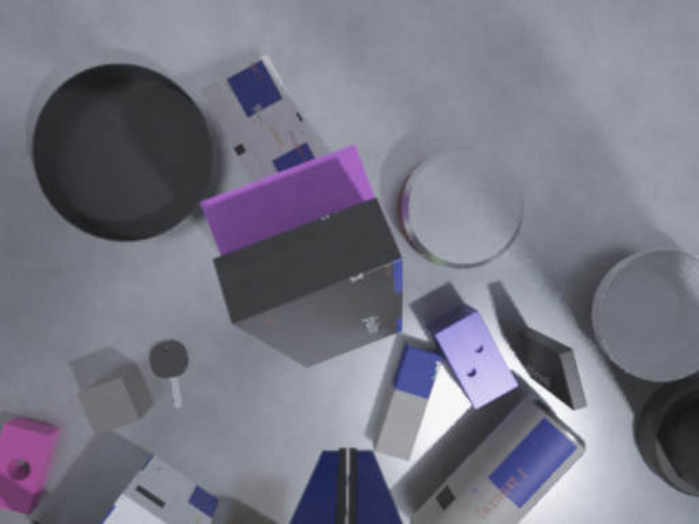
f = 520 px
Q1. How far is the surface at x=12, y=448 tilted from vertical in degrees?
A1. 90

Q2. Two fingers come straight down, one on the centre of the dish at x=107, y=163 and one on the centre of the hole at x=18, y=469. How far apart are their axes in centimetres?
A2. 23.9

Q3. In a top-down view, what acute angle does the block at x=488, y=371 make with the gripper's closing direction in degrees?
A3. 62

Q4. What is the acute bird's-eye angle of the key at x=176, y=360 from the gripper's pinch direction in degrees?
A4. 81

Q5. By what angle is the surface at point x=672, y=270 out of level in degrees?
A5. 39

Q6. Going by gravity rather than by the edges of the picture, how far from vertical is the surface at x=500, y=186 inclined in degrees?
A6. 90

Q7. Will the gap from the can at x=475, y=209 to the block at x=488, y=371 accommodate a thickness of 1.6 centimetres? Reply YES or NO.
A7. YES

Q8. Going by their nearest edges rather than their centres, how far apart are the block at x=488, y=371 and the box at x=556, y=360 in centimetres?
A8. 1.9

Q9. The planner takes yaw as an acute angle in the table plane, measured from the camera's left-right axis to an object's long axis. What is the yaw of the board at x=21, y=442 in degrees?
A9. 73

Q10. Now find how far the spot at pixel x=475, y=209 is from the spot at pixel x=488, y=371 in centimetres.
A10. 11.3

